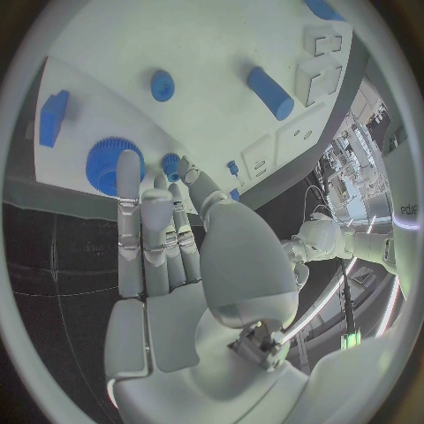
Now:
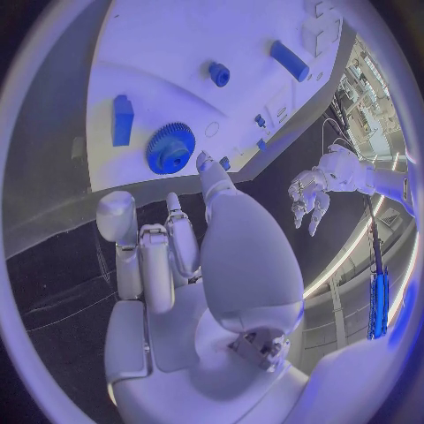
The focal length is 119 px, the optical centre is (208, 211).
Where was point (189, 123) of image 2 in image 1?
[139, 144]
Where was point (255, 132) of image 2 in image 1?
[228, 179]
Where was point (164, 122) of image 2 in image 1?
[108, 134]
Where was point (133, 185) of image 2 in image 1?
[78, 192]
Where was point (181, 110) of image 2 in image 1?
[128, 126]
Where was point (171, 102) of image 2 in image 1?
[116, 112]
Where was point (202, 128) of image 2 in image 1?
[157, 155]
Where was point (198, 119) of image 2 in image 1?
[150, 143]
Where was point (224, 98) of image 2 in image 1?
[180, 124]
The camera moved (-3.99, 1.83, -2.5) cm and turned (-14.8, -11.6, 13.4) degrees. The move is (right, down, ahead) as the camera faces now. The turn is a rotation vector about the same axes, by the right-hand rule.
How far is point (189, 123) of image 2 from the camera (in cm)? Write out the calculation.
In image 1: (139, 144)
Lens distortion: too large to triangulate
Estimated depth ≈ 12.1 cm
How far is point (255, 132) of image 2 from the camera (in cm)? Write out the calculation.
In image 1: (228, 179)
Lens distortion: too large to triangulate
Estimated depth ≈ 22.5 cm
